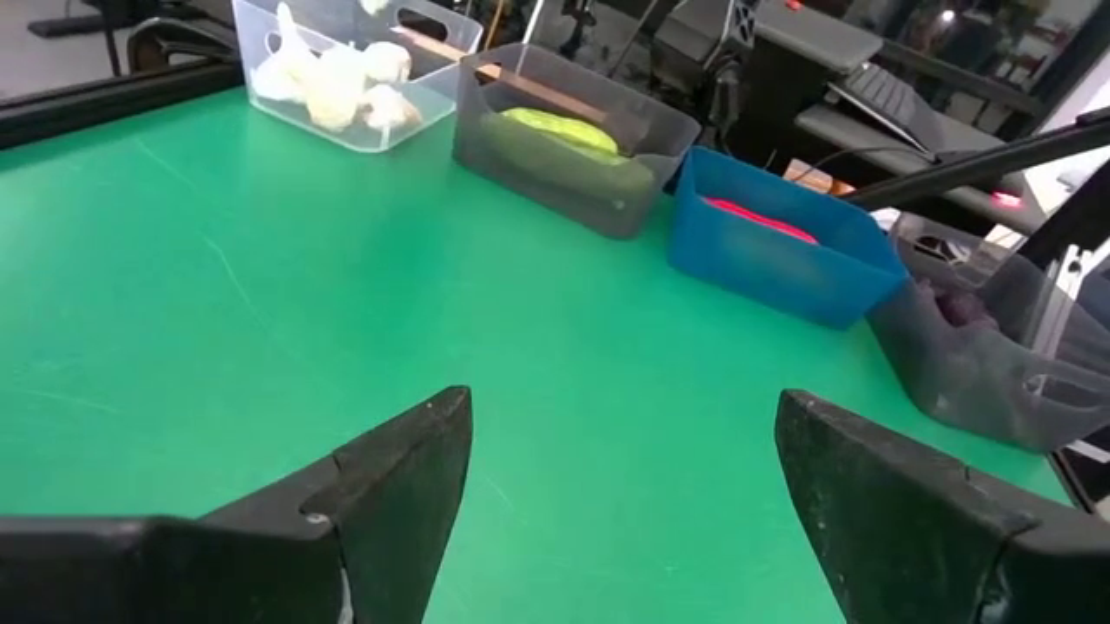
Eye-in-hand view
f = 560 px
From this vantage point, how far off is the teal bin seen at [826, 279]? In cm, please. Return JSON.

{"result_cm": 44.4}

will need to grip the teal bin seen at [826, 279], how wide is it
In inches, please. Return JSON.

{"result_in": 7.2}

